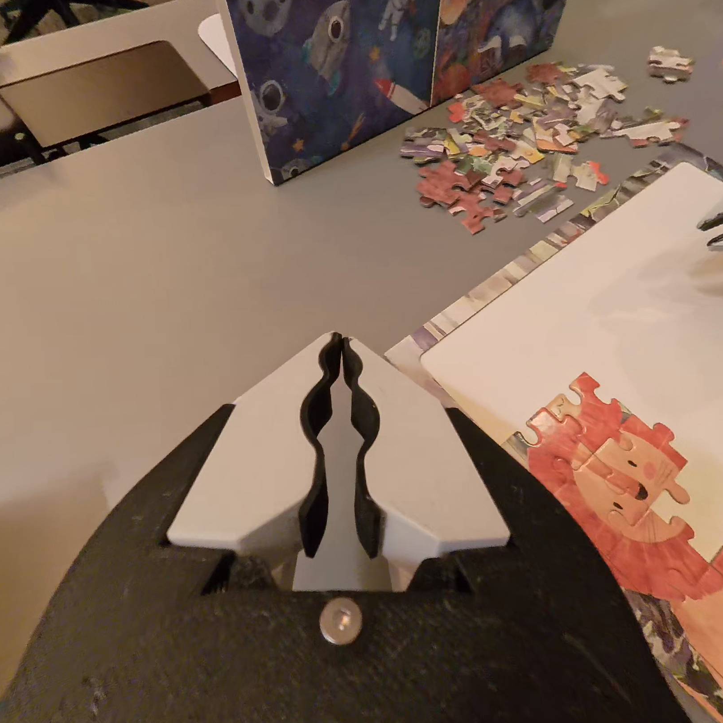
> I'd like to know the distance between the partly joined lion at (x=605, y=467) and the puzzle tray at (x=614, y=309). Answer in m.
0.098 m
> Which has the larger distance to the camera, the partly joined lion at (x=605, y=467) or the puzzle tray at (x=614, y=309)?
the puzzle tray
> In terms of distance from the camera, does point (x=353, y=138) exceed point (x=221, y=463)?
yes
